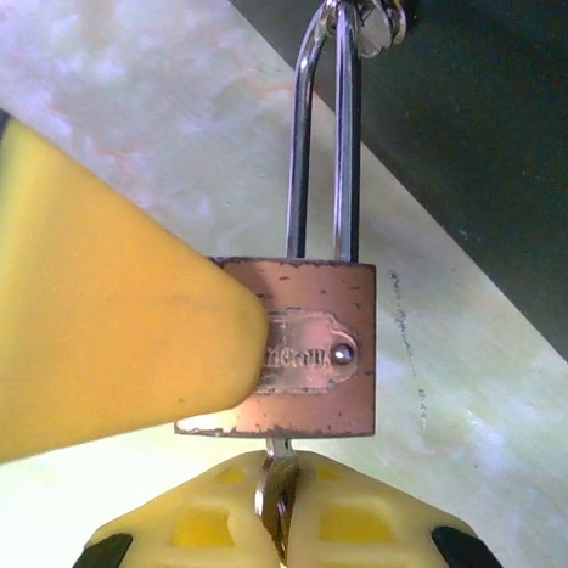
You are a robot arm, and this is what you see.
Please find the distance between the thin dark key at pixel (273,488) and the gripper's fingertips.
0.8 inches
